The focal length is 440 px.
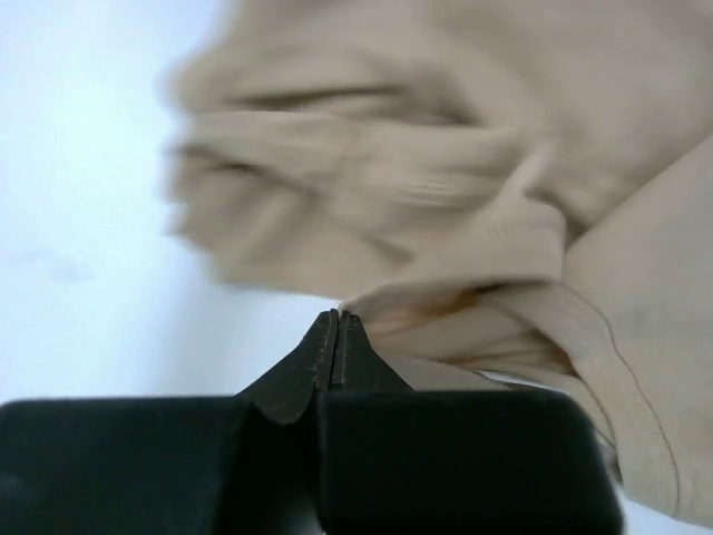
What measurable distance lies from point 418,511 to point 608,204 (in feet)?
0.564

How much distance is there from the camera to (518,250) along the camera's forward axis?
168 mm

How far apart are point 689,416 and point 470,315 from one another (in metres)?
0.090

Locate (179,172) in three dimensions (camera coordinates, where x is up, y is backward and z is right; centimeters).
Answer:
(5.4, -24.3, -10.1)

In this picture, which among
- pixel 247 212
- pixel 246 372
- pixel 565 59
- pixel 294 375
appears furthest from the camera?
pixel 246 372

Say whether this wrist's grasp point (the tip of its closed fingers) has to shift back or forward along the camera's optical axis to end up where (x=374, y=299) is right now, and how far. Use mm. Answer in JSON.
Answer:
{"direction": "forward", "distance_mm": 35}

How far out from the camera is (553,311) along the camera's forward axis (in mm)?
174

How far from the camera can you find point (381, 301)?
188 millimetres

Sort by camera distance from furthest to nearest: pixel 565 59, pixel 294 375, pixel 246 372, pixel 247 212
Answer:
1. pixel 246 372
2. pixel 247 212
3. pixel 565 59
4. pixel 294 375

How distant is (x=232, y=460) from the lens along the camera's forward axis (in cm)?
3.6

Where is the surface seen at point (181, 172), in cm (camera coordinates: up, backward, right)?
(5.3, -24.3, -10.0)

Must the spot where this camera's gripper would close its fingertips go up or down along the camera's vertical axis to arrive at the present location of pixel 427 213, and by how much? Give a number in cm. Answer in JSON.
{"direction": "up", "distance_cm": 4.3}

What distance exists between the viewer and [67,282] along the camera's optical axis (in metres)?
0.313

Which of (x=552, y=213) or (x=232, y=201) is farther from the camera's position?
(x=232, y=201)

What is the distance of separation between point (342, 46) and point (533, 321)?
0.147 m

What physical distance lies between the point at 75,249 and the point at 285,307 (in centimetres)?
16.8

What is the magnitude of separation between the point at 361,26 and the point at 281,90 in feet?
0.159

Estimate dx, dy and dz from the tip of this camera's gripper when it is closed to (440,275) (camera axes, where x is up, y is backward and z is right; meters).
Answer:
(0.015, -0.027, 0.039)

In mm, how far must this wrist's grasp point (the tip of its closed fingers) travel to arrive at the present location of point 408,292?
46

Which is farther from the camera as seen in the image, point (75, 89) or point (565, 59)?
point (75, 89)

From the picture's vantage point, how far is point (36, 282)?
0.323m

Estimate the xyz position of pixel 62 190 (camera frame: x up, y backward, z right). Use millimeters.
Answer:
(55, -303, -209)

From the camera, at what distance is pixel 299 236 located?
0.794 ft

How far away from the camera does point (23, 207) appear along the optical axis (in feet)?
1.039

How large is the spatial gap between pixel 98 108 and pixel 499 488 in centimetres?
33.6

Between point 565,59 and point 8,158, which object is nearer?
point 565,59

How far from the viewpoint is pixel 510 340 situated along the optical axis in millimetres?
190
